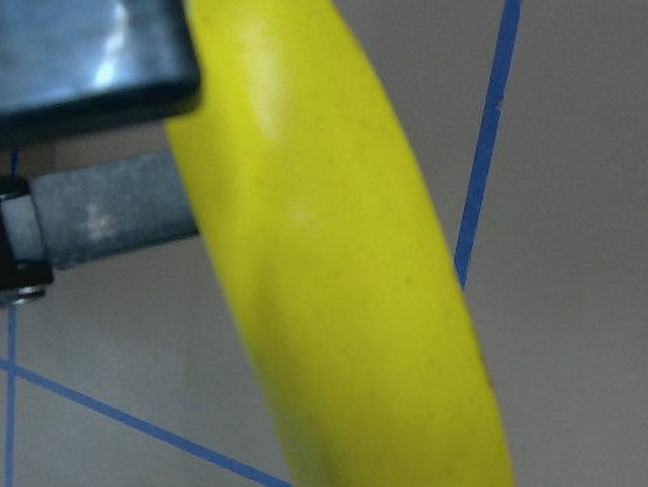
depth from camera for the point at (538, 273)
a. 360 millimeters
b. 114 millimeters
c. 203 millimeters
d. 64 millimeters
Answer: a
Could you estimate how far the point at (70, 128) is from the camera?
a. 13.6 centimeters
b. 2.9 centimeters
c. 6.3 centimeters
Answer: c
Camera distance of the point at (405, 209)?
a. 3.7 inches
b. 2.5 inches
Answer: a
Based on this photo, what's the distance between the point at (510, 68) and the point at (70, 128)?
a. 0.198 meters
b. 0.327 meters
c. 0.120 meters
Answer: b
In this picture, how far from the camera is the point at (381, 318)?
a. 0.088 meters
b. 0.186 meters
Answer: a
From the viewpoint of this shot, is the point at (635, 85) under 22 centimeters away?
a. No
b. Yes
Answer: a
